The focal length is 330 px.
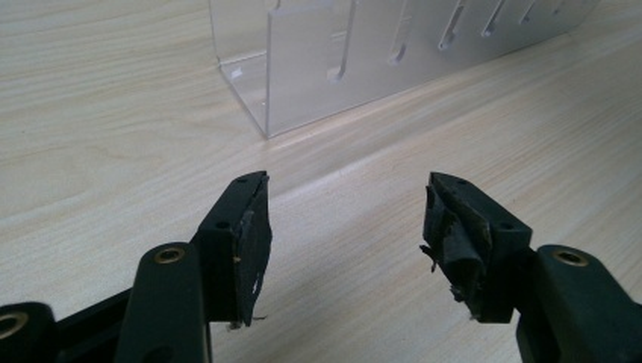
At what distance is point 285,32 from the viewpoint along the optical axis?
12.1 centimetres

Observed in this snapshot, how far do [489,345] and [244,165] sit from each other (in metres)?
0.132

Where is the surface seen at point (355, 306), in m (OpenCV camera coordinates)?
(0.014, 0.050, 0.131)

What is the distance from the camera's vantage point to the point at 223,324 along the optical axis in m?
0.119

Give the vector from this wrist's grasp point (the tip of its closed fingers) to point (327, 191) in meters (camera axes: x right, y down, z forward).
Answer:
(-0.007, -0.002, 0.047)

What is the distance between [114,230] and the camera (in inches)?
5.24

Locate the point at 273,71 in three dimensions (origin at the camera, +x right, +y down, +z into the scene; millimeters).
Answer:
(-19, -45, 134)

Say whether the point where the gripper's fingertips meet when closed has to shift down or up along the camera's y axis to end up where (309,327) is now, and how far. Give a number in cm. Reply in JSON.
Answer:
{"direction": "down", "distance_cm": 4.9}

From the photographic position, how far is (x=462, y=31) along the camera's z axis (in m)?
0.186

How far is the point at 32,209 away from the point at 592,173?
0.289 metres

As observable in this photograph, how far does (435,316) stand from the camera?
133mm

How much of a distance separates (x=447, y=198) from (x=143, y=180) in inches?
5.07

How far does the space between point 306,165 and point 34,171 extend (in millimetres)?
121

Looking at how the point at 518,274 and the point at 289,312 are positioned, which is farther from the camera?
the point at 289,312

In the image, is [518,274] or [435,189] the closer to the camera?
[518,274]

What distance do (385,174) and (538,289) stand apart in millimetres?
109

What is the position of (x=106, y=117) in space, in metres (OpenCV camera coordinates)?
(-0.108, -0.032, 0.165)

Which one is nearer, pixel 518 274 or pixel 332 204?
pixel 518 274

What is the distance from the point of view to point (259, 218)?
8.9cm

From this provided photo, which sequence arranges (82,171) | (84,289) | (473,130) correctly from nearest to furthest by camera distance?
(84,289) < (82,171) < (473,130)

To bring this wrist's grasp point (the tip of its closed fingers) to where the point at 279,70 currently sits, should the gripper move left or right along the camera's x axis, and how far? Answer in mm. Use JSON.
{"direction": "left", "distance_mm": 27}

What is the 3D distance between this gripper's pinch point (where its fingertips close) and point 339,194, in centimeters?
4.7

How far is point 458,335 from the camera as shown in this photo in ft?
0.428

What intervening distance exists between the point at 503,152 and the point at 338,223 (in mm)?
116

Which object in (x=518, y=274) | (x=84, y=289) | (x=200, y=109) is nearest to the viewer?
(x=518, y=274)

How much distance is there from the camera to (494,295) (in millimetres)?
74

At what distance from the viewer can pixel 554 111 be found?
22.4 cm
